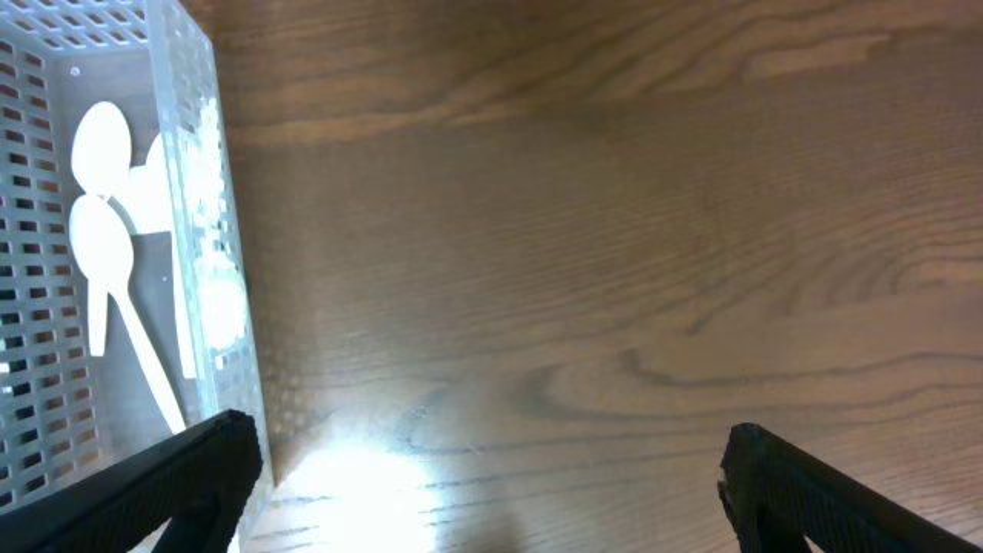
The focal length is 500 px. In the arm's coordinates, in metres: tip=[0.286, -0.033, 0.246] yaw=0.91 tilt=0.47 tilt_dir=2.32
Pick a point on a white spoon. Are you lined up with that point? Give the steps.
White spoon: pixel (100, 145)
Spot straight below the gripper: (457, 335)
Gap right in the image ≈ -0.239 m
Gap up in the image ≈ 0.126 m
Image right, in the arm's axes = (cos(yaw), sin(yaw)) = (cos(0.91), sin(0.91)) = (0.614, 0.790)
Image up, in the arm's axes = (-sin(yaw), cos(yaw)) = (-0.790, 0.614)
Move = gap right × image right + gap up × image up = -0.239 × (0.614, 0.790) + 0.126 × (-0.790, 0.614) = (-0.246, -0.111) m
Target = tip + move = (0.286, -0.033) + (-0.246, -0.111) = (0.040, -0.144) m
Distance to move = √((-0.246)² + (-0.111)²) = 0.270 m
Lined up (within 0.02 m)? 0.270 ≥ 0.02, so no
